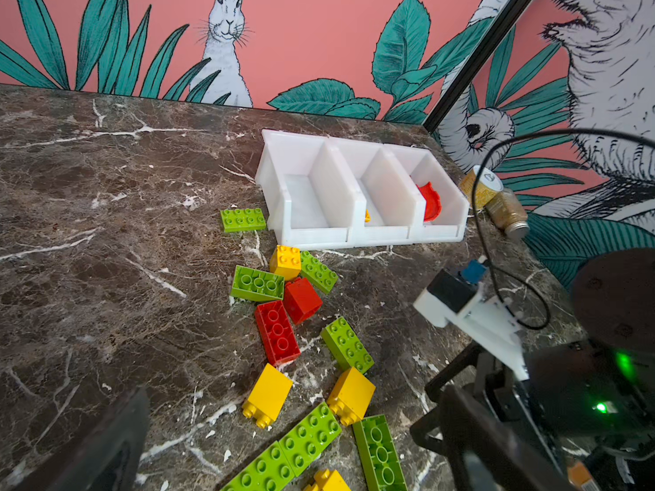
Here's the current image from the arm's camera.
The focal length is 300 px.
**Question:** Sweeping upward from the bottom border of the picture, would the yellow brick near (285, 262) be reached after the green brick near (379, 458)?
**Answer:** yes

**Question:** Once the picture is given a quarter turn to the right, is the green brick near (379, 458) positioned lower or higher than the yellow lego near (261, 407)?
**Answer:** lower

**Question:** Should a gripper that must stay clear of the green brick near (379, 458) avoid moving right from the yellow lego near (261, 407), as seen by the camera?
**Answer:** yes

